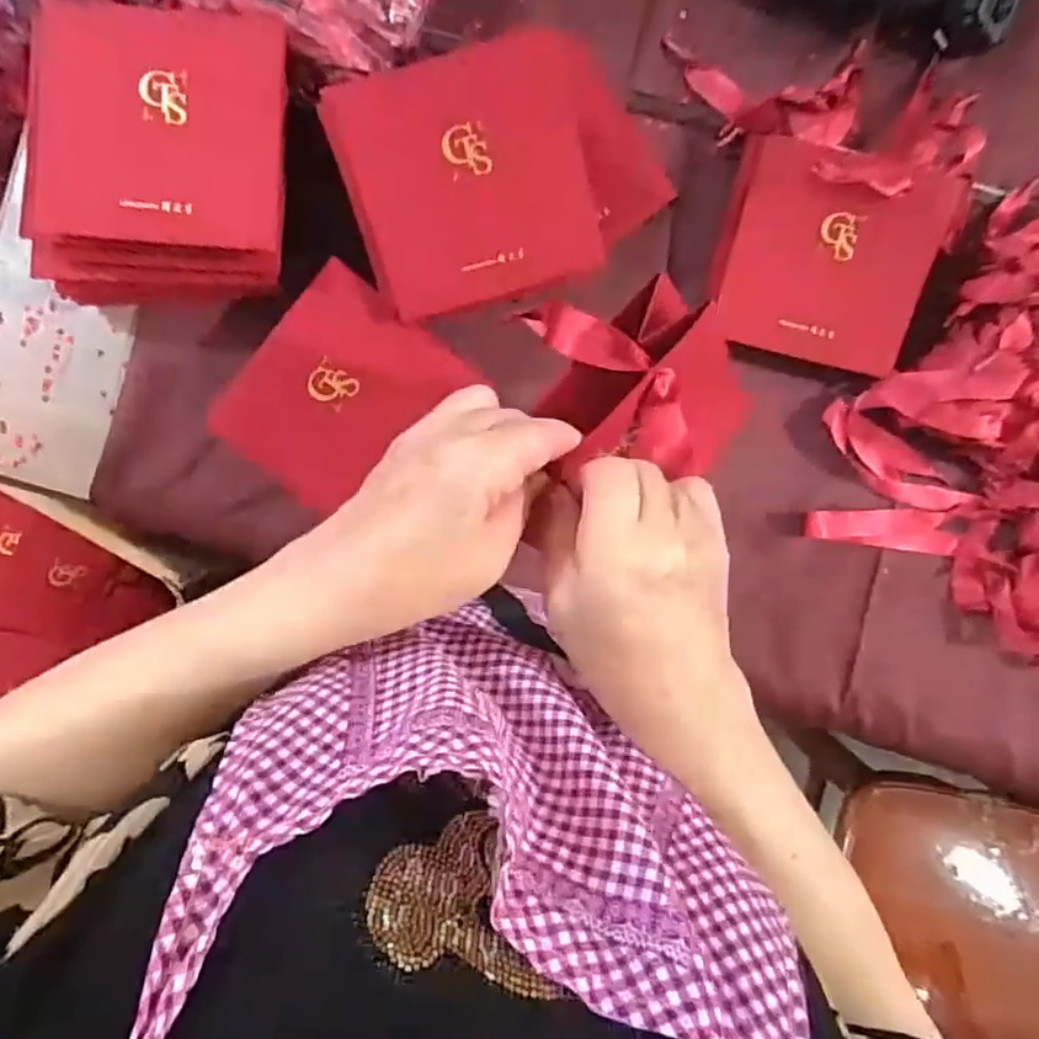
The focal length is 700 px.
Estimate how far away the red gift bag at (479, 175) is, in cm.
44.3
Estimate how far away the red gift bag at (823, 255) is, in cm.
51.7
